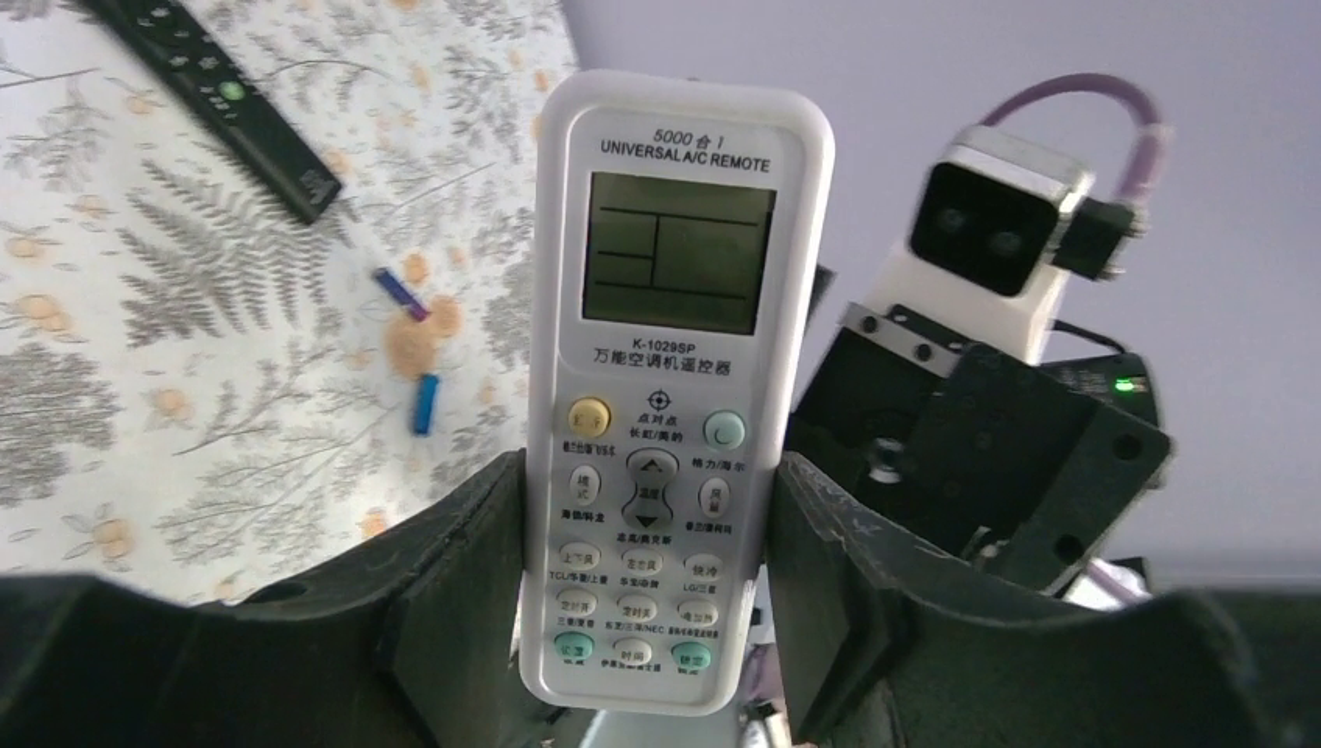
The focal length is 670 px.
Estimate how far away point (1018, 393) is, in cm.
20.0
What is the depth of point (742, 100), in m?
0.11
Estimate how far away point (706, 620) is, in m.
0.14
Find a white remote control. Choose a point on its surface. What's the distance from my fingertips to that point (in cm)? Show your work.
Where the fingertips would meet: at (653, 465), depth ≈ 14.9 cm
White remote control: at (686, 164), depth ≈ 10.9 cm
Forward = object depth − fingertip depth = 10.9 − 14.9 = -4.0 cm
Right of the fingertips ≈ 0.6 cm
Down from the fingertips ≈ -5.4 cm
Total distance = √(forward² + right² + down²) = √((-4.0)² + 0.6² + (-5.4)²) = 6.7 cm
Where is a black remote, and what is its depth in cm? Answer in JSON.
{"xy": [236, 105], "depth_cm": 34.1}
